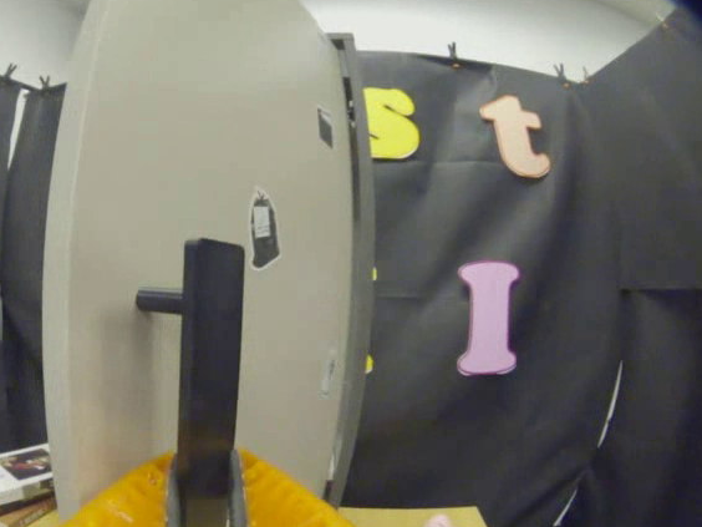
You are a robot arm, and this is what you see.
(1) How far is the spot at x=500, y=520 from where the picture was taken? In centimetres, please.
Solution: It's roughly 86.6 centimetres from the lens.
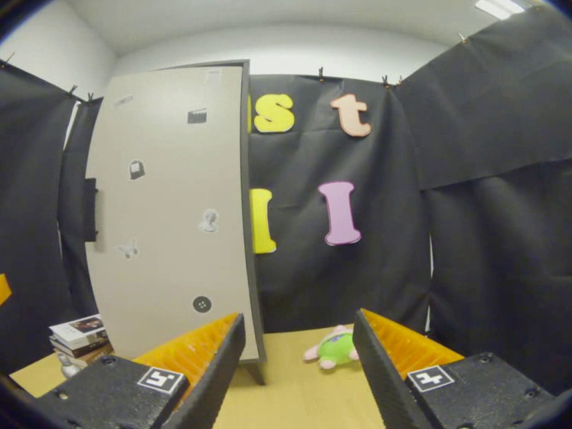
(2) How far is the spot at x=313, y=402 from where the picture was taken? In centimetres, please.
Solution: It's roughly 43.4 centimetres from the lens.
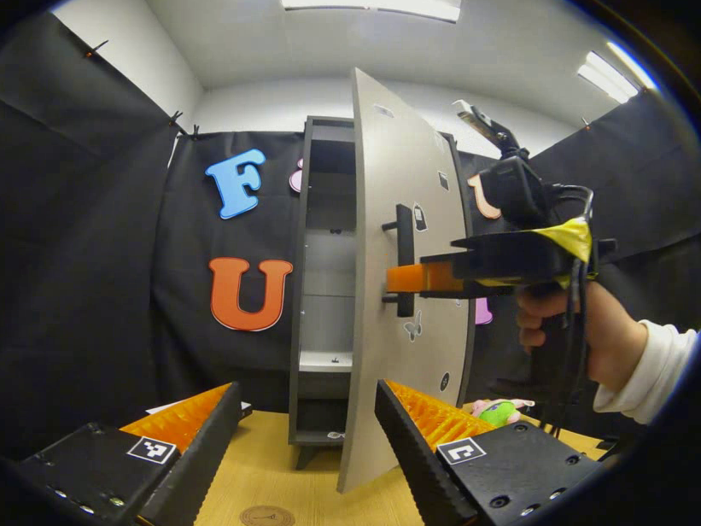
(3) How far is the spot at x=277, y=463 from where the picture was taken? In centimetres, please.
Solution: It's roughly 48.6 centimetres from the lens.
